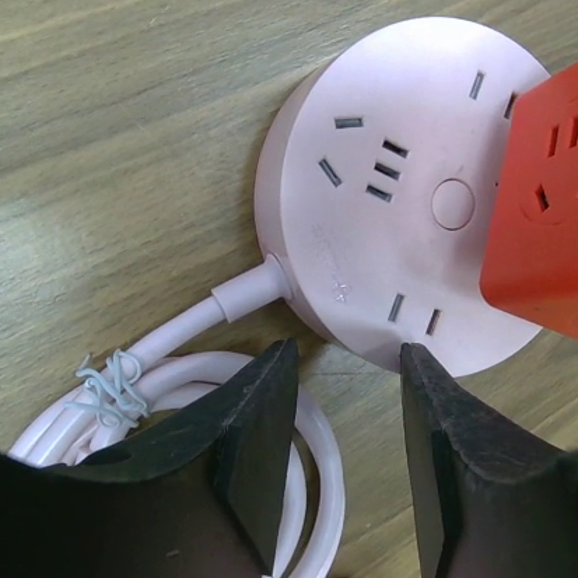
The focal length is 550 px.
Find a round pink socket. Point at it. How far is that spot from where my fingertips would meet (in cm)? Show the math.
Where the fingertips would meet: at (347, 351), depth ≈ 14.9 cm
Round pink socket: at (379, 214), depth ≈ 14.4 cm
Forward = object depth - fingertip depth = 14.4 - 14.9 = -0.5 cm
Right of the fingertips ≈ 0.9 cm
Down from the fingertips ≈ -3.6 cm
Straight-line distance = sqrt(forward^2 + right^2 + down^2) = sqrt((-0.5)^2 + 0.9^2 + (-3.6)^2) = 3.7 cm
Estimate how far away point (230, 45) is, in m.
0.151
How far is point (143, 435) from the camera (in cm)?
8.6
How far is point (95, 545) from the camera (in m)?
0.051
